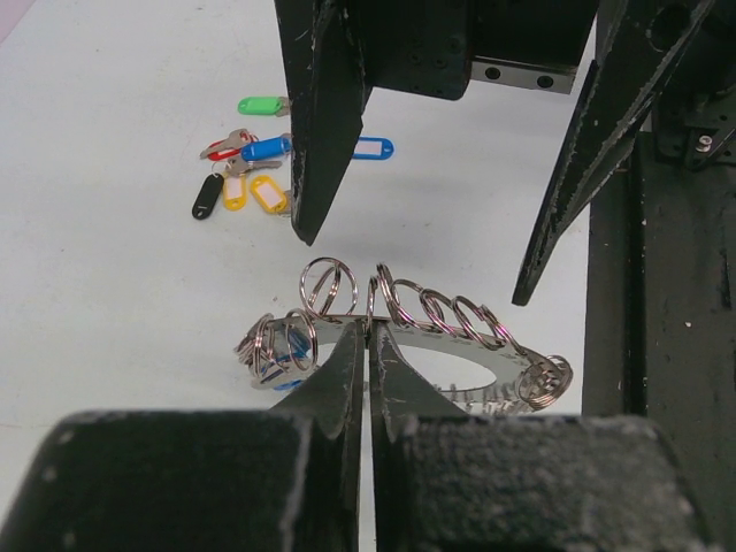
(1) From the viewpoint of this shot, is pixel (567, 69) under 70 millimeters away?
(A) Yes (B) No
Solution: (B) No
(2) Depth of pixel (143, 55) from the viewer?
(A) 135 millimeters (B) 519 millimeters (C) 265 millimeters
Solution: (B) 519 millimeters
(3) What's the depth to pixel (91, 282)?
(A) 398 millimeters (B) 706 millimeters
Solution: (A) 398 millimeters
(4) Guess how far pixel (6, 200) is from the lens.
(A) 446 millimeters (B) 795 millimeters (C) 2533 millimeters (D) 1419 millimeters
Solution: (A) 446 millimeters
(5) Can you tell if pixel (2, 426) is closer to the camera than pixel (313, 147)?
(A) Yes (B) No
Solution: (B) No
